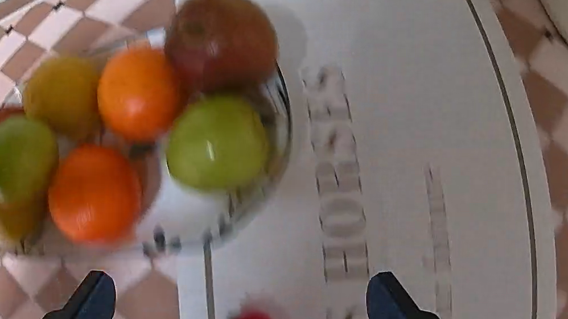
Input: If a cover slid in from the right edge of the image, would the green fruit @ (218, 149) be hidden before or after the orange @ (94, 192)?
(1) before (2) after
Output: 1
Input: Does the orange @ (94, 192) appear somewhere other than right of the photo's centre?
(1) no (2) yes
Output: 2
